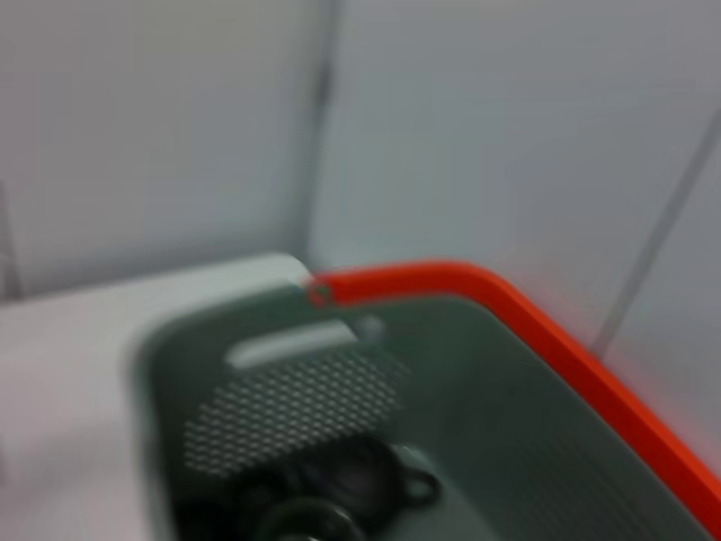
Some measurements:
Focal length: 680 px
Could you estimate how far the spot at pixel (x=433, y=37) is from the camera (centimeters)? 53.1 cm.
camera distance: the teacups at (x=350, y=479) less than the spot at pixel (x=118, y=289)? Yes.
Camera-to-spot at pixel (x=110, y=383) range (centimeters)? 57.6 cm.
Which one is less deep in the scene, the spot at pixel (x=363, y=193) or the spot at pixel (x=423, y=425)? The spot at pixel (x=423, y=425).
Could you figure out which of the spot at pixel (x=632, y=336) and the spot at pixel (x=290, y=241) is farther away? The spot at pixel (x=290, y=241).
